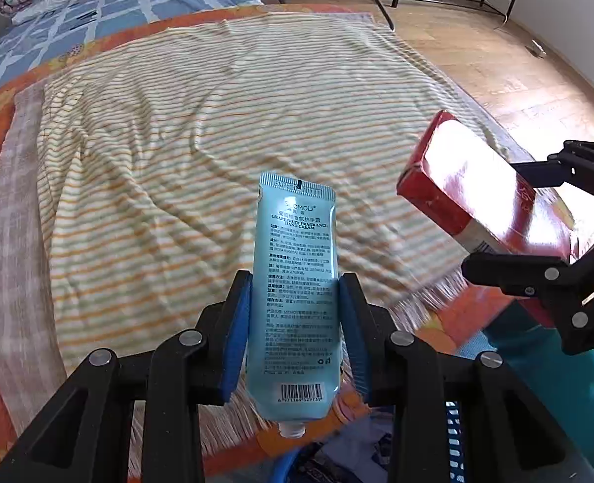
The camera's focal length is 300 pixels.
Camera-to-striped yellow blanket at column 219, row 129 range? Report lengths in cm.
27.3
is the light blue hand cream tube at column 297, row 287 more distant from the lens than pixel column 264, row 39
No
What distance separates pixel column 136, row 0 from the camera? Report lengths in cm.
54.5
Which is further into the scene, pixel column 298, row 72 or pixel column 232, row 357?
pixel column 298, row 72
Please report the distance between the lens and pixel column 49, row 183. Report lengths in cm.
22.3
Do you think pixel column 334, row 276 or pixel column 176, row 258 is closer to the camera?
pixel column 334, row 276
